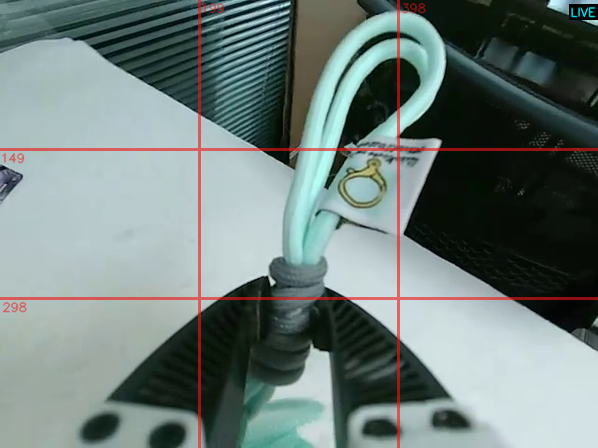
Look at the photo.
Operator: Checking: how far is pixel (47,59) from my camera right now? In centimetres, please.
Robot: Roughly 59.4 cm from the viewpoint.
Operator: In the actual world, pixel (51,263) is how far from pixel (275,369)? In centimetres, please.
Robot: The distance is about 33.9 cm.
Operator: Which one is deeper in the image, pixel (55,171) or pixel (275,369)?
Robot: Pixel (55,171) is the farther one.
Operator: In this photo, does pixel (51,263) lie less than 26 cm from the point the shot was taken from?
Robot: no
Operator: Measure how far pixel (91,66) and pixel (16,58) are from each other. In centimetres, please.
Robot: About 9.9 cm apart.
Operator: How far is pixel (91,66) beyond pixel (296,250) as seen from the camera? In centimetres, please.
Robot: The gap is 46.9 cm.
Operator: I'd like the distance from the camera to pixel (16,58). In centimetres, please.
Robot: The depth is 58.3 cm.
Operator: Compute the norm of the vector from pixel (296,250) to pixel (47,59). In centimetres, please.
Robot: Estimated: 63.5 cm.
